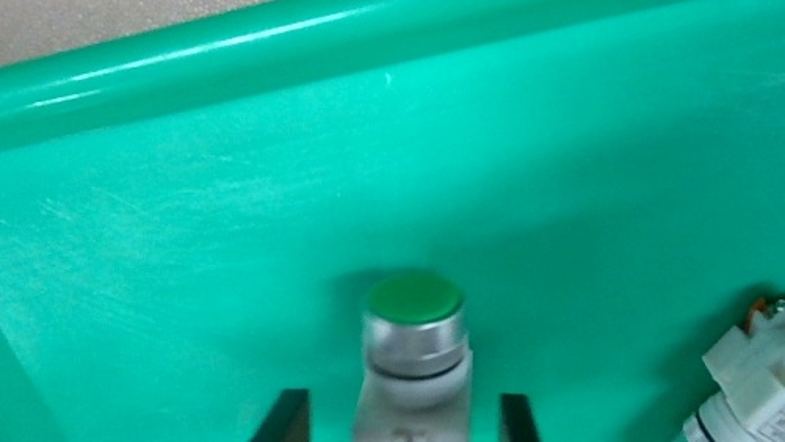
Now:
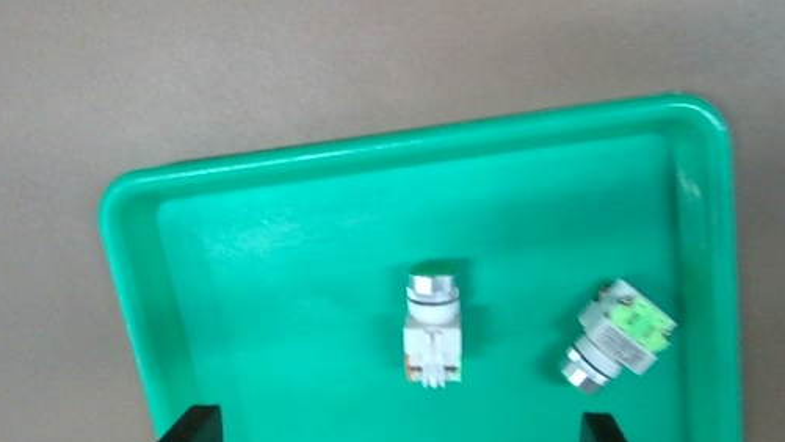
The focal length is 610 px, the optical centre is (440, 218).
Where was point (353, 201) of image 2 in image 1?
[235, 161]
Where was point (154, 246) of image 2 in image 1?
out of view
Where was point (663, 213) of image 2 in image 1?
out of view
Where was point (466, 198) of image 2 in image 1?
[469, 139]
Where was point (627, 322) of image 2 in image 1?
out of view
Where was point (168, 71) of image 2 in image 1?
out of view
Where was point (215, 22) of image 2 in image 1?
out of view
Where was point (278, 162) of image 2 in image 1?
[22, 95]
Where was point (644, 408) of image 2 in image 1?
out of view
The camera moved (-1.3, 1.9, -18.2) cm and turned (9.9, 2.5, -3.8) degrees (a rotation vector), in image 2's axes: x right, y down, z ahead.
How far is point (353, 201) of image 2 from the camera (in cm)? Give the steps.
In image 1: (235, 161)
Lens distortion: small
Corrected for the turn = (235, 161) rotated by (-9.9, -2.5, 3.8) degrees = (206, 252)
Parallax in x = 206 - 353 = -147 px
Pixels from centre = 206 - 440 = -234 px
Depth = (focal length · move right - pixels from centre · move ahead) / parallax = (610 · (-1.3) - (-234) · (-18.2)) / (-147) = (-793 - 4258.8) / (-147) = -5051.8 / (-147) = 34.4 cm
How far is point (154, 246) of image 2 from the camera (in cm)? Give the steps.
In image 1: out of view, so can't triangulate
Depth by eye ≈ 35.0 cm
